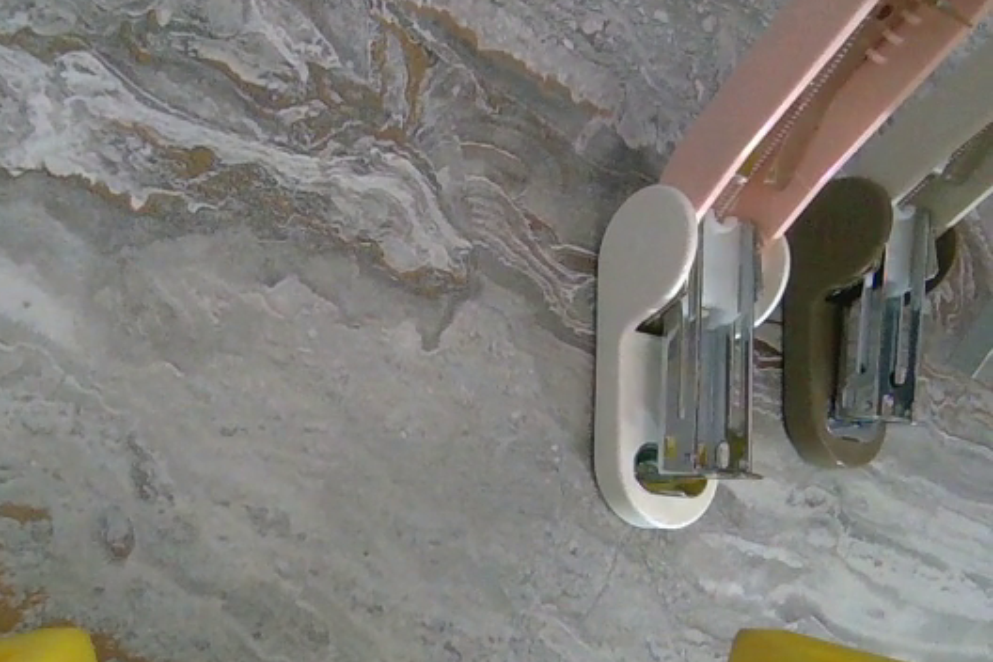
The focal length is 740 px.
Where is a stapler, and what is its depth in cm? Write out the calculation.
Location: (873, 241)
Edge pixels: (805, 460), (932, 89)
Size in the image = sqrt((932 - 805)**2 + (460 - 89)**2) = 392 px
Physical size ~ 8.5 cm
Depth = focal length * physical size / size in the image = 740 * 8.5 / 392 = 16.0 cm
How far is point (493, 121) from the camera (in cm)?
15.0
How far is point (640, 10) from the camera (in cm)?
17.2
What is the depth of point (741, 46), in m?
0.186
